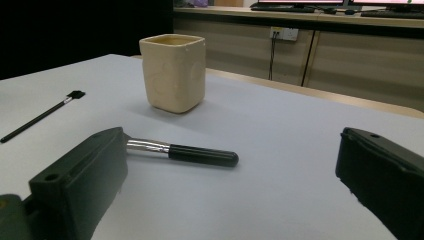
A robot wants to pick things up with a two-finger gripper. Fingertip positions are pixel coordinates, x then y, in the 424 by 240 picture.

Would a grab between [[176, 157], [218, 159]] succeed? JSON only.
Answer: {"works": false, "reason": "too_narrow"}

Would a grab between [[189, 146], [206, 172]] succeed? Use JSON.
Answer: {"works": true}

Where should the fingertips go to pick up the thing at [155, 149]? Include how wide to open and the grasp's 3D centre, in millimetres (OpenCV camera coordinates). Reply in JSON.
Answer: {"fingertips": [[168, 173], [185, 140]], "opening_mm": 61, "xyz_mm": [-39, 42, 260]}

